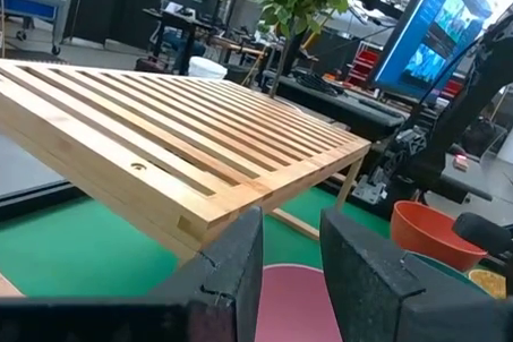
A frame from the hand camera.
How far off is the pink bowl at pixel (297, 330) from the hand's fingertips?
25.4 cm

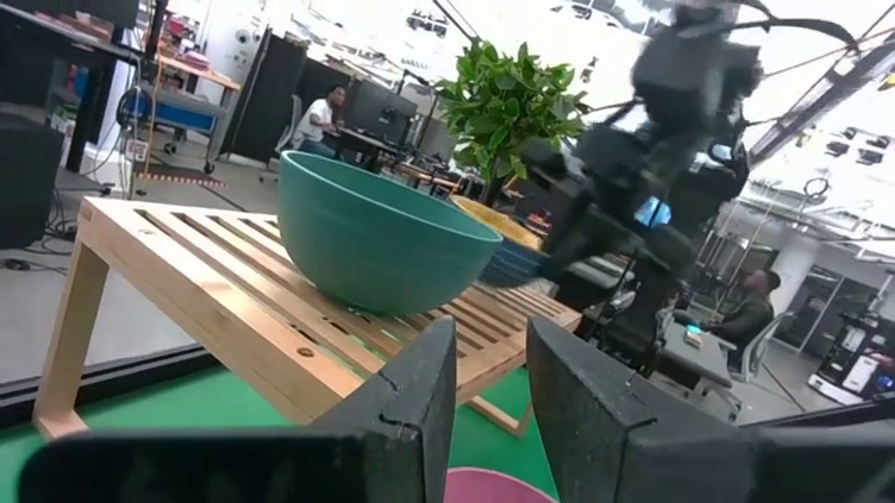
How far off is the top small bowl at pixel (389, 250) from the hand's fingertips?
13.0 cm

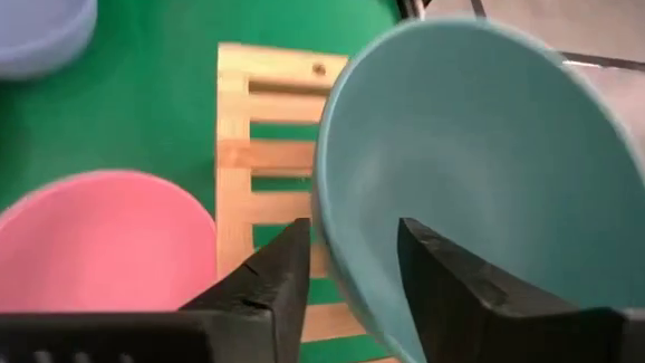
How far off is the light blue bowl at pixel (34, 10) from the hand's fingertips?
41.2 cm

